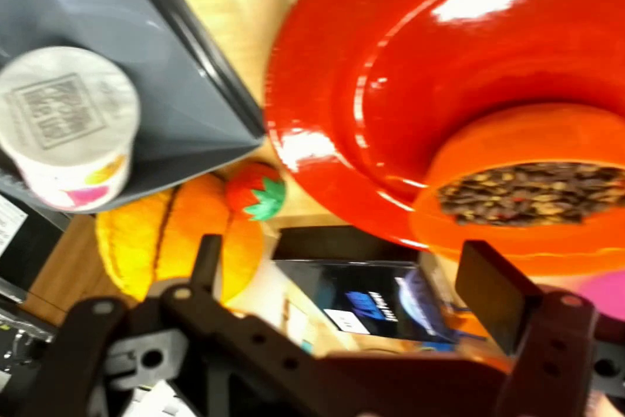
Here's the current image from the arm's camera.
Operator: the depth at the black box at (356,293)? Measure in inches. Reply in plain English.
Robot: Maybe 15.8 inches.
Operator: Which is further into the scene, the tub at (62,109) or the grey dustpan at (185,104)? Reply in plain English.
Robot: I think the grey dustpan.
Operator: Of the orange plush pumpkin at (192,229) and the red plate at (333,70), which has the smaller depth? Reply in plain English.
Robot: It looks like the red plate is nearer.
Operator: Depth estimate for the orange bowl at (521,135), please. Measure in inches. Reply in plain English.
Robot: About 8.1 inches.
Operator: Test: the tub at (62,109) width greater than 2 inches?
Robot: yes
